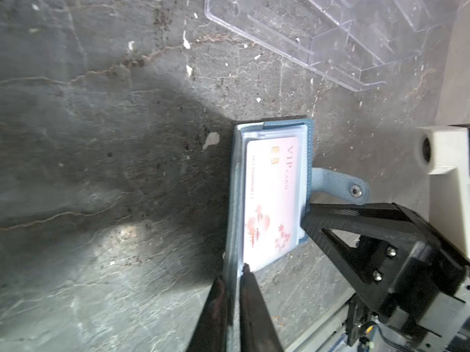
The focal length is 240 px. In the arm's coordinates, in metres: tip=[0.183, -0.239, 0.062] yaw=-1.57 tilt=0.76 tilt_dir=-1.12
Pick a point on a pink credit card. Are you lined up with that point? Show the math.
Pink credit card: pixel (273, 156)
Going straight down, the gripper lands at: (170, 241)
Gap right in the picture ≈ 0.072 m
Gap up in the picture ≈ 0.039 m
Picture right, in the arm's axes = (cos(yaw), sin(yaw)) = (cos(-1.57), sin(-1.57)) = (0.001, -1.000)
Picture up, in the arm's axes = (-sin(yaw), cos(yaw)) = (1.000, 0.001)
Move = gap right × picture right + gap up × picture up = 0.072 × (0.001, -1.000) + 0.039 × (1.000, 0.001) = (0.039, -0.072) m
New position = tip + move = (0.183, -0.239) + (0.039, -0.072) = (0.222, -0.311) m
Distance to move = √(0.039² + (-0.072)²) = 0.082 m
Lined up (within 0.02 m)? 0.082 ≥ 0.02, so no
